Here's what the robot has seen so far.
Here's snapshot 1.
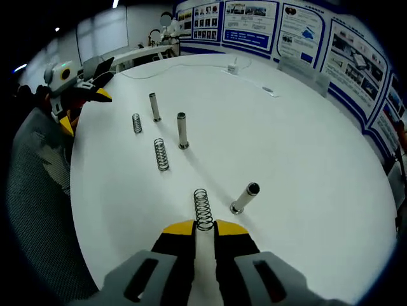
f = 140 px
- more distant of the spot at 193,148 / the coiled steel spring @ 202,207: The spot at 193,148
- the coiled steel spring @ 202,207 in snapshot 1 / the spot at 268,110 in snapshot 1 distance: 29 cm
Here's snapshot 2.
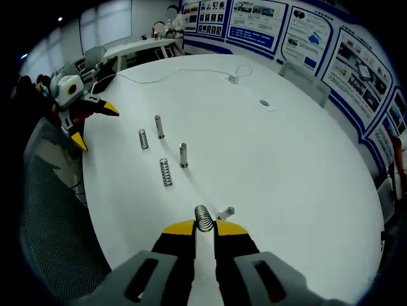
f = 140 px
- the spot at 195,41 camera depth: 257 cm
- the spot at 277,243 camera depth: 19 cm
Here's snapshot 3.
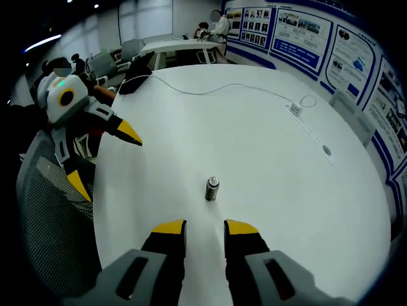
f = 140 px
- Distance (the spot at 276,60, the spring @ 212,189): 280 cm
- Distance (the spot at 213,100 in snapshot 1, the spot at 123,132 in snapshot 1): 22 cm
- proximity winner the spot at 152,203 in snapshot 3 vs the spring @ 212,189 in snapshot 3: The spring @ 212,189 in snapshot 3
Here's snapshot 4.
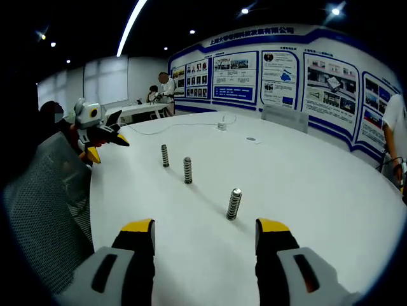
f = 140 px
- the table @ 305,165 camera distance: 37 cm
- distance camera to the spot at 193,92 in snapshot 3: 39 cm
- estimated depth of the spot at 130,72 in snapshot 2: 53 cm
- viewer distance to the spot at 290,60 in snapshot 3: 151 cm
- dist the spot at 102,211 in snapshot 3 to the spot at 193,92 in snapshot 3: 40 cm
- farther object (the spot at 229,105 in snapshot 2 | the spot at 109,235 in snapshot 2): The spot at 229,105 in snapshot 2
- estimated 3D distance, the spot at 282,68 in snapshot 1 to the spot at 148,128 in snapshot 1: 103 cm
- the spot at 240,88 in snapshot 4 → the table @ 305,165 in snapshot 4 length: 234 cm
